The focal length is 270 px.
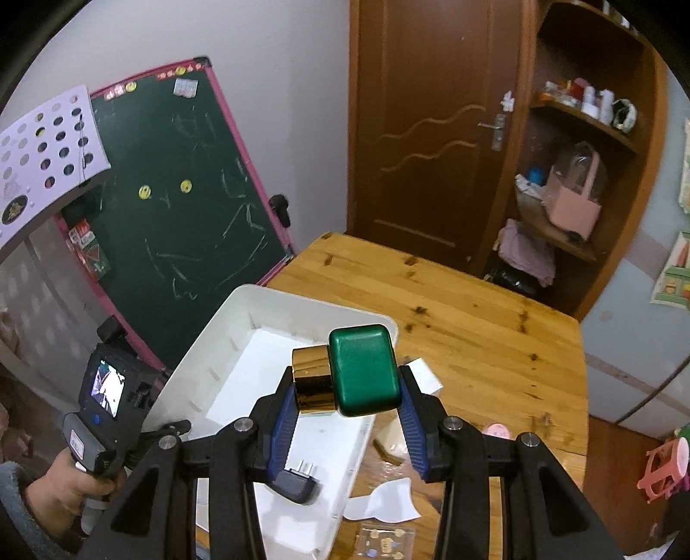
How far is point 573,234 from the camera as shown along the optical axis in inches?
24.95

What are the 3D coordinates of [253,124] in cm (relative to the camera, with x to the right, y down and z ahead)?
(-34.1, -64.2, 74.7)

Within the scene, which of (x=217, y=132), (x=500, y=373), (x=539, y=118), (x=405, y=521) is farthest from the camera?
(x=539, y=118)

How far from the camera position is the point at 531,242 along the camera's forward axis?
37.98 inches

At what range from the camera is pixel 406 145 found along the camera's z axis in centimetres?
119.0

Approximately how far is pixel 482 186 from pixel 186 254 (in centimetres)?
130.0

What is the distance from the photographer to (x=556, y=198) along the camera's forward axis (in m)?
0.64

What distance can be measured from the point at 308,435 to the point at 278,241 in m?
0.57

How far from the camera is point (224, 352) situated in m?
0.36

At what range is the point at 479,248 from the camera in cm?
135.0

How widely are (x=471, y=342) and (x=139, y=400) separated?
465 millimetres

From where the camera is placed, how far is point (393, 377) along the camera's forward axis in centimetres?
10.1

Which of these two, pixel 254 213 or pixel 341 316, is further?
pixel 254 213

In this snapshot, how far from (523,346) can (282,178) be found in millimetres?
1051

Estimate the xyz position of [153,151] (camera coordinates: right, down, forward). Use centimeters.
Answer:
(-42.9, -33.5, 39.2)

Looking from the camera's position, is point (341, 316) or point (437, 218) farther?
point (437, 218)

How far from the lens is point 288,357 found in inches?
15.44

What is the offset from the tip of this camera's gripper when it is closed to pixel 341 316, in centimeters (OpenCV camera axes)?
(-1.2, -1.9, 23.0)

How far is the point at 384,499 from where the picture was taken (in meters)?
0.24

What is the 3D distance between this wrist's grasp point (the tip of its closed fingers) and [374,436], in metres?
0.23

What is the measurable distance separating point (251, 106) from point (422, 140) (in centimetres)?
85.1

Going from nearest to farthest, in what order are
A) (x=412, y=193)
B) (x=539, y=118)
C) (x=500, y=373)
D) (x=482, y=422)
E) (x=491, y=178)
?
1. (x=482, y=422)
2. (x=500, y=373)
3. (x=539, y=118)
4. (x=491, y=178)
5. (x=412, y=193)

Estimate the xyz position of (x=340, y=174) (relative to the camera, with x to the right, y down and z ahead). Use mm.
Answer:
(-48, -737, 1392)

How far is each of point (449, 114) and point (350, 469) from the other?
54.62 inches

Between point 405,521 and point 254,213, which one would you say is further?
point 254,213

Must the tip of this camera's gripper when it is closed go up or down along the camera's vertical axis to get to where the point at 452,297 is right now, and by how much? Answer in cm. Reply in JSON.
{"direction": "up", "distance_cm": 4.8}

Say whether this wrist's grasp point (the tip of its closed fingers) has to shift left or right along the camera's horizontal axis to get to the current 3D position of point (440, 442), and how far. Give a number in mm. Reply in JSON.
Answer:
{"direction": "right", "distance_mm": 27}
